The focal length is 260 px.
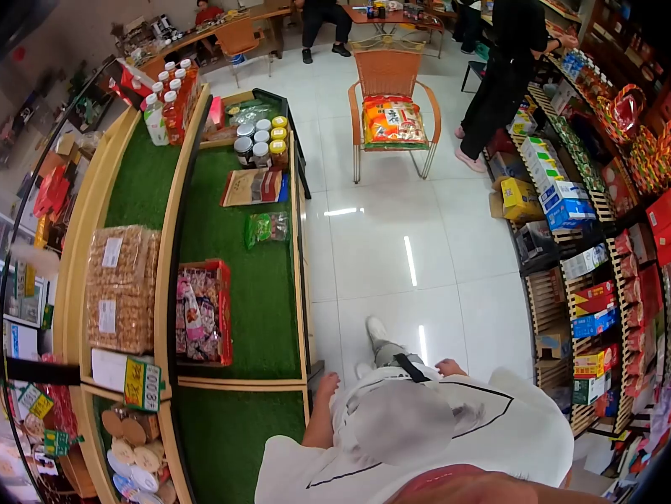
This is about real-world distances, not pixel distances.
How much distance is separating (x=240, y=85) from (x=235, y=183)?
2.287 m

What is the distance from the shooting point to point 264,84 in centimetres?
239.9

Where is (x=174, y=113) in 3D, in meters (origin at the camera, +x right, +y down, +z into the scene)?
(-0.522, -0.457, 0.632)

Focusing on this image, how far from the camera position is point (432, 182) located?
1.808 m

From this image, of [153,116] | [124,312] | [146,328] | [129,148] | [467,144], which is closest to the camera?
[124,312]

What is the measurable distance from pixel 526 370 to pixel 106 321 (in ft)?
7.075

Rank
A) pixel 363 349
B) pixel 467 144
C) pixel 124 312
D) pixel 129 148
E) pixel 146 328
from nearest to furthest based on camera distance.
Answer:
pixel 124 312
pixel 146 328
pixel 129 148
pixel 363 349
pixel 467 144

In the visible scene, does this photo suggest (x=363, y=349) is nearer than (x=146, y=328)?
No

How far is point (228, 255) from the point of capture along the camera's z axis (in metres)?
1.028

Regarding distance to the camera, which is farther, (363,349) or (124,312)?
(363,349)

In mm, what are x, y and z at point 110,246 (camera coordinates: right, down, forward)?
(-588, -15, 482)

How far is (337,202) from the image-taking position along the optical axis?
182.0cm

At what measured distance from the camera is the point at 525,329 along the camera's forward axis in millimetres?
1372

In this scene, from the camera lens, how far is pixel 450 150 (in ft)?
5.973

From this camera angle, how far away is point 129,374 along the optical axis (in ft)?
1.239

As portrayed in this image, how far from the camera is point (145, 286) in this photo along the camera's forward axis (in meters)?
0.510

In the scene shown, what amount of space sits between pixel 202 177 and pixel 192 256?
41.7 cm

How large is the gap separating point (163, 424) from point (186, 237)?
2.951ft

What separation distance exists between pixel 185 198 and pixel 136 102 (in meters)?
0.626

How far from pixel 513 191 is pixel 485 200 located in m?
0.266

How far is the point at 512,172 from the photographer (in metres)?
1.518

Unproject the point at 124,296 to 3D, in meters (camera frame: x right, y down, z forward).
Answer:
(-0.506, 0.108, 0.460)

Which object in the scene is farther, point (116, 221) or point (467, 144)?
point (467, 144)
